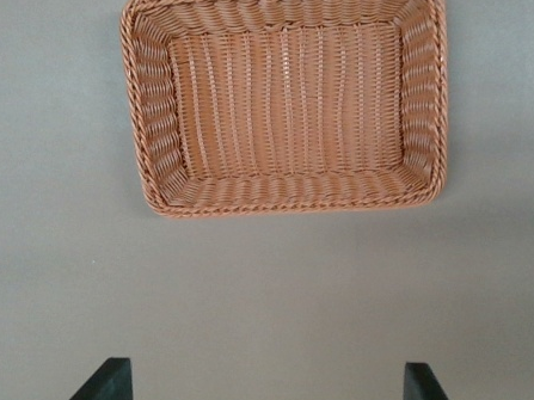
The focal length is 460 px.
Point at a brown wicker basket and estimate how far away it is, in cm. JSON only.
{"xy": [284, 97], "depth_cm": 55.7}
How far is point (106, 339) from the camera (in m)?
0.640
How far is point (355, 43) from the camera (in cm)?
54.1
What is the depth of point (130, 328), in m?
0.636
